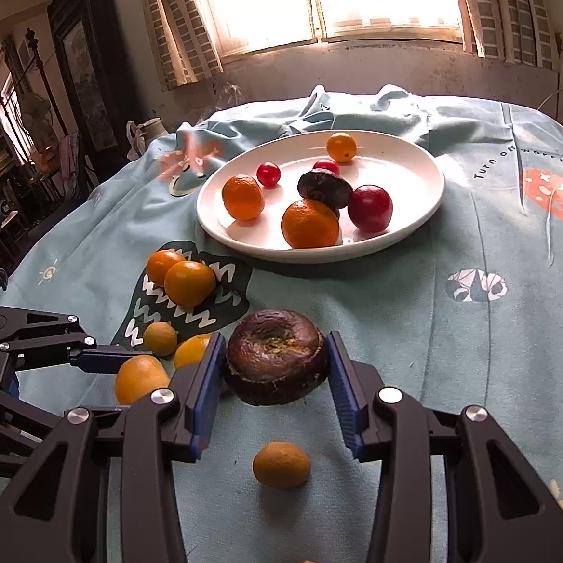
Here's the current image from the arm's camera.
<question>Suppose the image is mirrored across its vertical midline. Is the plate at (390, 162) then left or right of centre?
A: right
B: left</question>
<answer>B</answer>
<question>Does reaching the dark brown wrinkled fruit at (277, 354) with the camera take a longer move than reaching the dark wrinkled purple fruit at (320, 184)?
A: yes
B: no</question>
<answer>B</answer>
